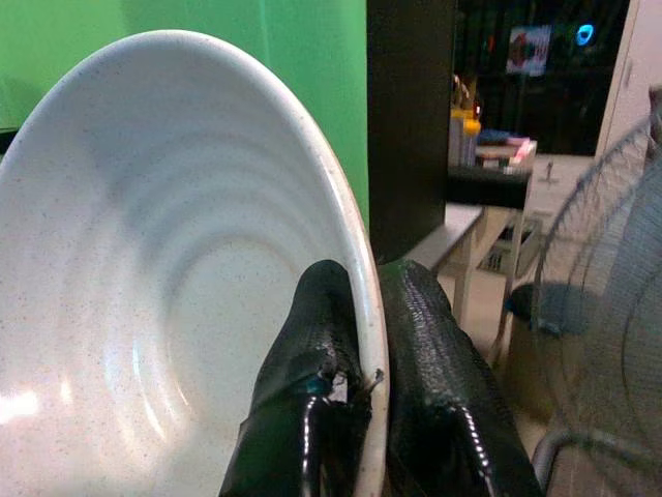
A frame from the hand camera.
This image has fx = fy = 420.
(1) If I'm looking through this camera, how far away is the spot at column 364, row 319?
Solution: 6.4 centimeters or so.
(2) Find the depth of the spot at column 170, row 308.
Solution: Around 14.7 centimeters.
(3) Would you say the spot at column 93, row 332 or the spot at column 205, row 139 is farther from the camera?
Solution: The spot at column 93, row 332 is deeper.
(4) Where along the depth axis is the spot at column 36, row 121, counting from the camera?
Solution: Its depth is about 12.2 centimeters.
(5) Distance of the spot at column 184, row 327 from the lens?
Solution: I'd say 14.4 centimeters.
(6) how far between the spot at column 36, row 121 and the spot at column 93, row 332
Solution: About 7.3 centimeters.
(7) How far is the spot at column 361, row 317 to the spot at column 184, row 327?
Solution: I'd say 9.9 centimeters.
